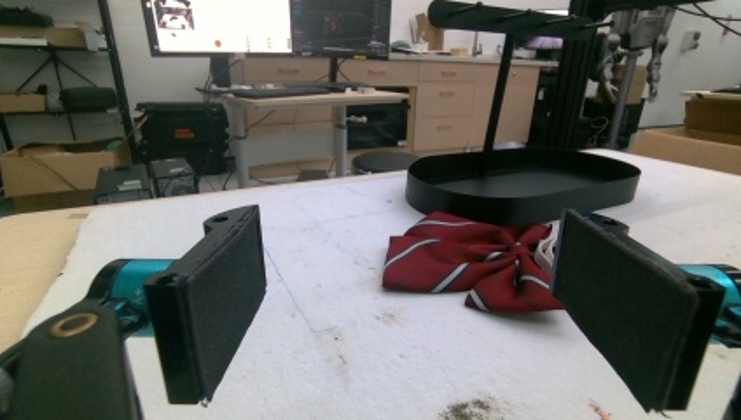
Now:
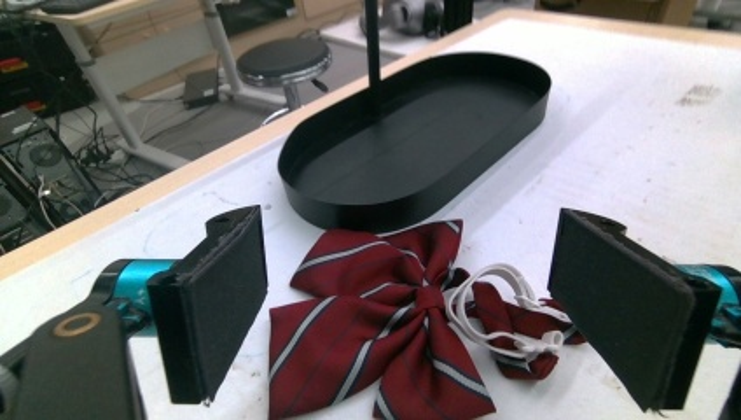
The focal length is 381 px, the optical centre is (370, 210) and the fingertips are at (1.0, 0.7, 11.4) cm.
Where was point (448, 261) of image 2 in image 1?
[539, 238]
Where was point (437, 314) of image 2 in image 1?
[527, 257]
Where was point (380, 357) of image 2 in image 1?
[474, 273]
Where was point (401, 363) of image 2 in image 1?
[492, 278]
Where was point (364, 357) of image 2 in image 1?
[462, 269]
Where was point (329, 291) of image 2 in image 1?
[435, 239]
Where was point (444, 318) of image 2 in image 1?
[532, 259]
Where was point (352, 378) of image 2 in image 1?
[450, 279]
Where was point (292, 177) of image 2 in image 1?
[419, 177]
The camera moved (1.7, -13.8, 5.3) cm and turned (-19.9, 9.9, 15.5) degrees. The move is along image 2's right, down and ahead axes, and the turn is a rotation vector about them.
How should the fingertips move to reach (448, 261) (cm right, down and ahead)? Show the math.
In image 1: (539, 238)
Lens distortion: small
Corrected for the turn = (539, 238) rotated by (19.9, -9.9, -15.5) degrees = (455, 68)
Parallax in y = 68 - 261 = -193 px
Pixels from centre = 68 - 210 = -142 px
Depth = (focal length × move down - pixels from centre × move ahead) / parallax = (381 × (-13.8) - (-142) × 5.3) / (-193) = (-5257.8 - (-752.6)) / (-193) = -4505.2 / (-193) = 23.3 cm
Right of the camera = (x - centre x) × depth / focal length = (448 - 370) × 23.3 / 381 = 4.8 cm
Down from the camera = (y - centre y) × depth / focal length = (261 - 210) × 23.3 / 381 = 3.1 cm
Offset = (right, down, depth) - fingertips = (4.8, 3.1, 23.3) - (1.0, 0.7, 11.4) = (3.8, 2.4, 11.9) cm
Is that point where the fingertips would close? no
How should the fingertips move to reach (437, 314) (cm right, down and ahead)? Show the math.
In image 1: (527, 257)
Lens distortion: small
Corrected for the turn = (527, 257) rotated by (19.9, -9.9, -15.5) degrees = (447, 91)
Parallax in y = 91 - 314 = -223 px
Pixels from centre = 91 - 210 = -119 px
Depth = (focal length × move down - pixels from centre × move ahead) / parallax = (381 × (-13.8) - (-119) × 5.3) / (-223) = (-5257.8 - (-630.7)) / (-223) = -4627.1 / (-223) = 20.7 cm
Right of the camera = (x - centre x) × depth / focal length = (437 - 370) × 20.7 / 381 = 3.6 cm
Down from the camera = (y - centre y) × depth / focal length = (314 - 210) × 20.7 / 381 = 5.7 cm
Offset = (right, down, depth) - fingertips = (3.6, 5.7, 20.7) - (1.0, 0.7, 11.4) = (2.6, 5.0, 9.3) cm
Is that point where the fingertips would close? no
